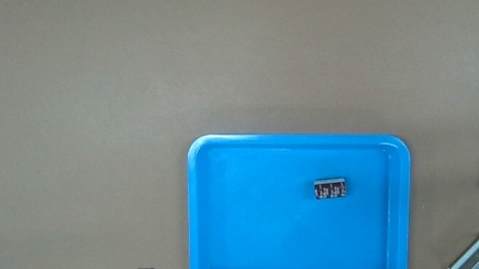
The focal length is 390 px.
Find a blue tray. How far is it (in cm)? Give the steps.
Location: (270, 244)
Edges: (189, 220), (408, 220)
Apparent size = 408 - 189 = 219 px
Real size ≈ 33.3 cm
Depth = focal length · real size / apparent size = 390 · 33.3 / 219 = 59.3 cm
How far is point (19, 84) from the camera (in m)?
0.614
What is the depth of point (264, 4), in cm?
60.0
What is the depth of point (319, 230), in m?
0.621
